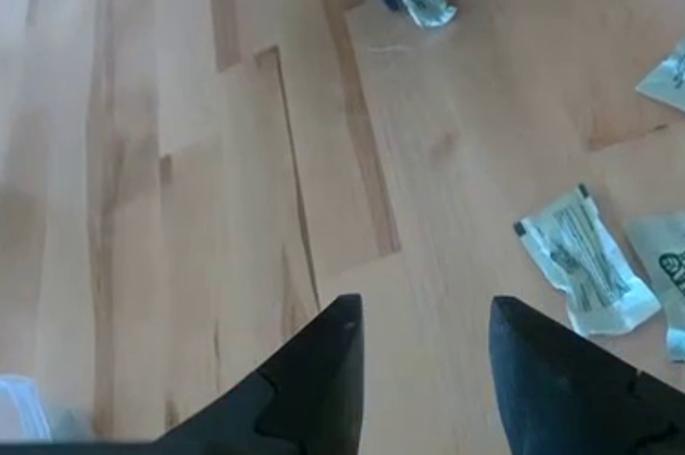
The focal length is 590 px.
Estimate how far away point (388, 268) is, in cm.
26.2
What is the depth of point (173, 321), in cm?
29.7
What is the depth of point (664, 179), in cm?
23.0
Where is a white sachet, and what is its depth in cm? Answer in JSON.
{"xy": [565, 239], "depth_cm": 23.4}
